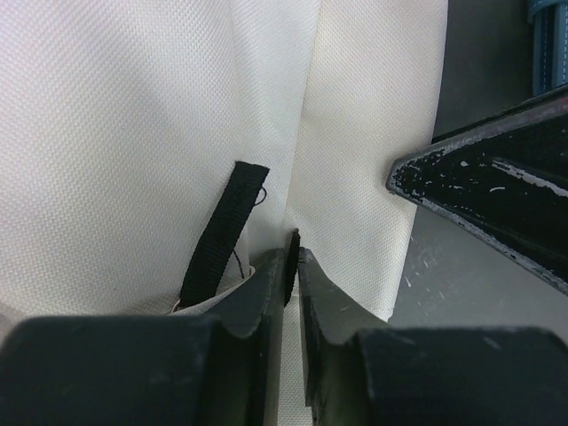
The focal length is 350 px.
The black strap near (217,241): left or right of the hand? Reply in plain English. Measured against the claw, the black strap near (217,241) lies left.
